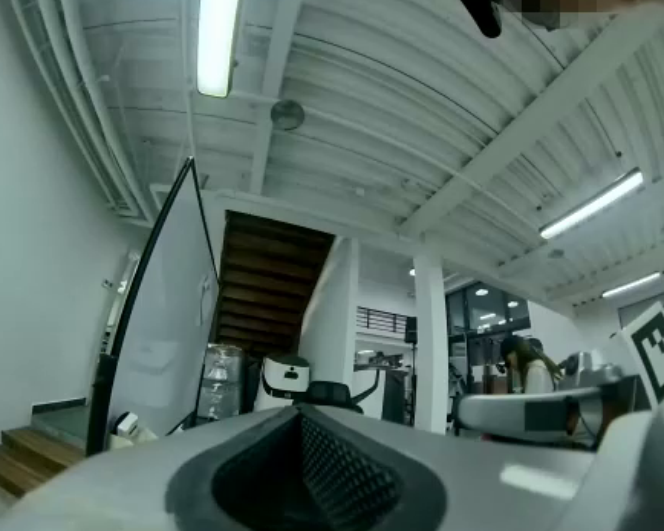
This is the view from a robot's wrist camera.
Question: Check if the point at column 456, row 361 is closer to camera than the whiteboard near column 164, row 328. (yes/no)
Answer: No

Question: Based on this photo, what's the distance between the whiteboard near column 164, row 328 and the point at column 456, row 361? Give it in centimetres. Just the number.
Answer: 846

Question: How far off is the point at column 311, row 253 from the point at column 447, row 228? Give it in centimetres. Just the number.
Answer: 166

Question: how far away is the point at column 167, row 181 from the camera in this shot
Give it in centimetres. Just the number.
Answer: 207

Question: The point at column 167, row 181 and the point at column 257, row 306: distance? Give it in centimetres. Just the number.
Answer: 199

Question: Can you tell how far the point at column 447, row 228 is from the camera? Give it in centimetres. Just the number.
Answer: 270

